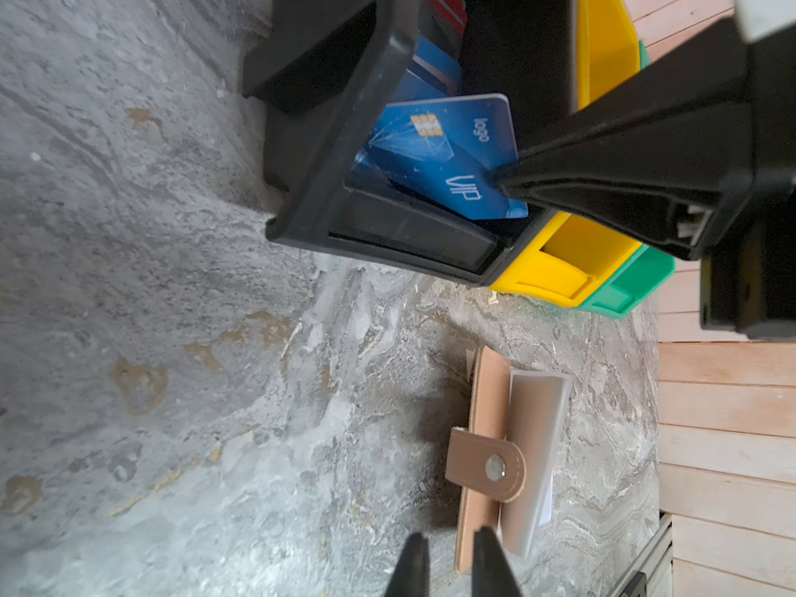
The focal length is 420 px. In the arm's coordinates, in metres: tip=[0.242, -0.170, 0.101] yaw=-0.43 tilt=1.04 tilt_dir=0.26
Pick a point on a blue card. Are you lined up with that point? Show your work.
Blue card: at (435, 143)
Going straight down, the gripper lands at: (252, 482)
Gap right in the picture ≈ 0.016 m
Gap up in the picture ≈ 0.103 m
Picture right, in the arm's axes = (cos(yaw), sin(yaw)) = (cos(-0.43), sin(-0.43)) = (0.909, -0.417)
Picture up, in the arm's axes = (-sin(yaw), cos(yaw)) = (0.417, 0.909)
Move = gap right × picture right + gap up × picture up = 0.016 × (0.909, -0.417) + 0.103 × (0.417, 0.909) = (0.057, 0.087) m
New position = tip + move = (0.242, -0.170) + (0.057, 0.087) = (0.299, -0.083) m
Distance to move = √(0.057² + 0.087²) = 0.104 m
Lined up (within 0.02 m)? 0.104 ≥ 0.02, so no
